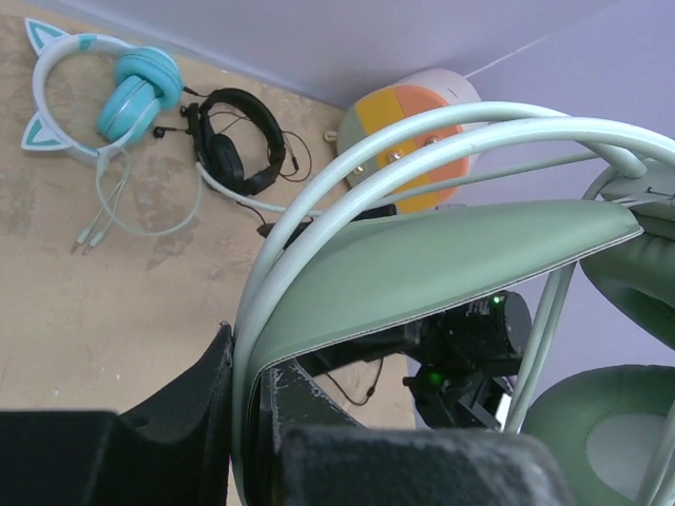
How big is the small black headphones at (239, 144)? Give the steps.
True size ≈ 16.8 cm
Endpoints: (212, 92), (263, 189)
Apparent size = √((263 − 212)² + (189 − 92)²) = 110 px
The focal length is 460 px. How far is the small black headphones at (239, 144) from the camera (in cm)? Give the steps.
Distance = focal length × true size ÷ apparent size = 460 × 16.8 ÷ 110 = 70.3 cm
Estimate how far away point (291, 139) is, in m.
0.845
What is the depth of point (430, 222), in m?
0.123
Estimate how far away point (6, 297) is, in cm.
48.8
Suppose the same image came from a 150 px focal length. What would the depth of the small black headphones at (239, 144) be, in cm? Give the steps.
Distance = focal length × true size ÷ apparent size = 150 × 16.8 ÷ 110 = 22.9 cm
